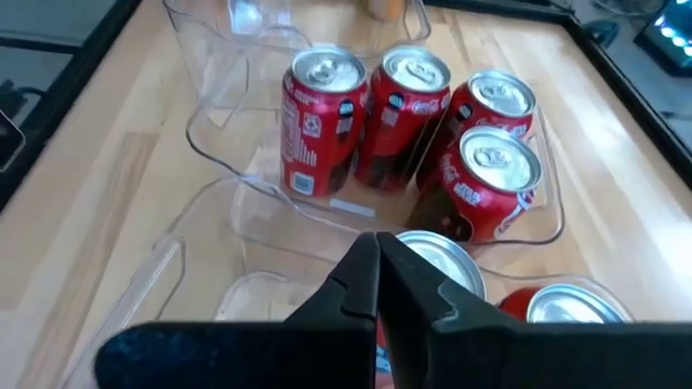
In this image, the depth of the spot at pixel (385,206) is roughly 35.2 centimetres.
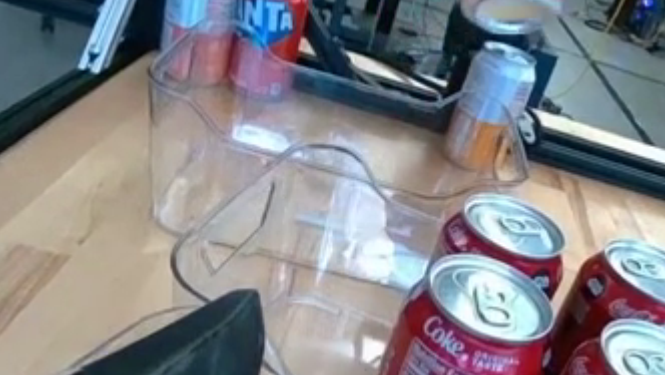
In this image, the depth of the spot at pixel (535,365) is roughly 25.6 centimetres.
